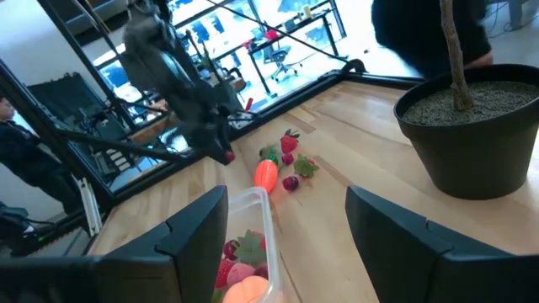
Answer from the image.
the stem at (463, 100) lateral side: right
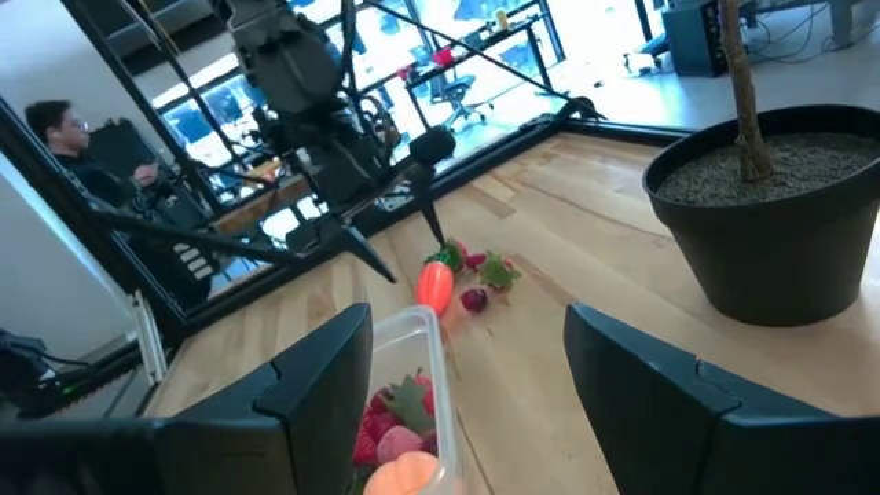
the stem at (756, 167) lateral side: right
